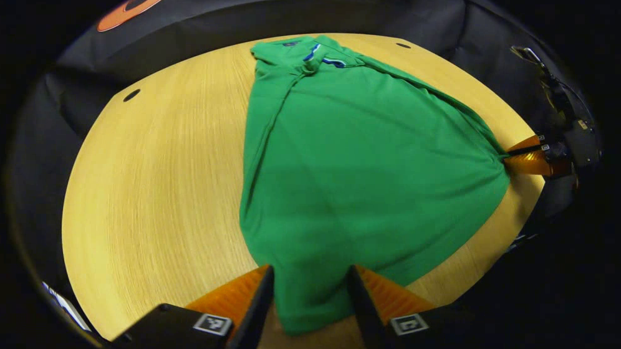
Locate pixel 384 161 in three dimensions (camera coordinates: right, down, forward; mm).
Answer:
(68, -14, 176)

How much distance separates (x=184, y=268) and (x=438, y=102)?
38.7cm

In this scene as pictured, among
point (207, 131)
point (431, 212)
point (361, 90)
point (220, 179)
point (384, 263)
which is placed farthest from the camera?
point (361, 90)

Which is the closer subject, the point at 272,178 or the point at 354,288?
the point at 354,288

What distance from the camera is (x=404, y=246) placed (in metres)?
0.133

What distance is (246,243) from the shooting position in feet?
0.448

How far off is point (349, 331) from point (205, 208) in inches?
6.38

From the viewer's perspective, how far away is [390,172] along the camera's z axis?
170 mm

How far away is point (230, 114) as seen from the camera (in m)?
0.223

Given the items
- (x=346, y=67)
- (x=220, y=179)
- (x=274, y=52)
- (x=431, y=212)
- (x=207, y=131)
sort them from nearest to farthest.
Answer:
1. (x=431, y=212)
2. (x=220, y=179)
3. (x=207, y=131)
4. (x=346, y=67)
5. (x=274, y=52)

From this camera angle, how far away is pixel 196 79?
0.305 metres

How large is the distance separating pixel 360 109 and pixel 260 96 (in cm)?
12.5

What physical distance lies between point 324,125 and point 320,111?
2.7 centimetres

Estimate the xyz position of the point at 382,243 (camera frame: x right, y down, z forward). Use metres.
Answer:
(0.055, 0.058, 0.135)

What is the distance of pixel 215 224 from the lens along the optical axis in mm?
145

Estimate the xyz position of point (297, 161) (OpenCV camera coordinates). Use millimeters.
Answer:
(-12, -14, 176)

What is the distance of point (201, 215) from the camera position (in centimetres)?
14.9

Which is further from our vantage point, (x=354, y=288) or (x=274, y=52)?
(x=274, y=52)

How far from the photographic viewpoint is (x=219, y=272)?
123 mm

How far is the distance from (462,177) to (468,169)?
0.020 meters

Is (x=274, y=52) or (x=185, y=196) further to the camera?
(x=274, y=52)

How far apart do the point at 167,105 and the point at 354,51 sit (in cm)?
40.6

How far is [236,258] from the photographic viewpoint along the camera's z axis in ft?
0.428
